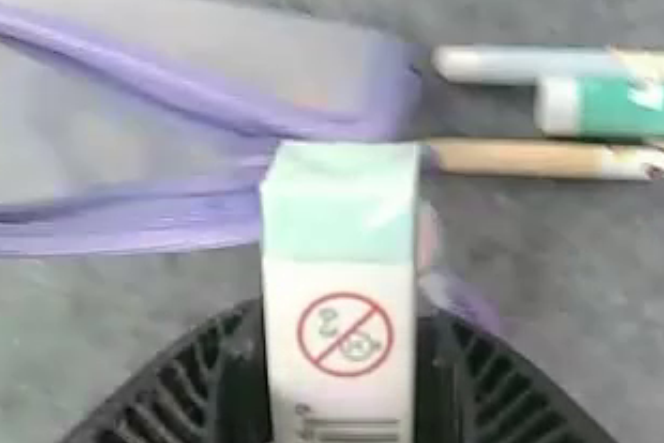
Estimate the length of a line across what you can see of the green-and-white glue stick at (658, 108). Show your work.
Physical size ≈ 2.0 cm
Opposite edges: (657, 137), (659, 81)
Size in the image = sqrt((659 - 657)^2 + (137 - 81)^2) = 56 px
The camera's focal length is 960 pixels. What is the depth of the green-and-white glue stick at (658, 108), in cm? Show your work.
Distance = focal length * physical size / size in the image = 960 * 2.0 / 56 = 34.3 cm
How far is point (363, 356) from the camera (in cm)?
11.9
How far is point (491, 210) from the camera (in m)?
0.350
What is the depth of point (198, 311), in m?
0.343
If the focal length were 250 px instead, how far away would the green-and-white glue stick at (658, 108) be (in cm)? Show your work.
Distance = focal length * physical size / size in the image = 250 * 2.0 / 56 = 8.9 cm
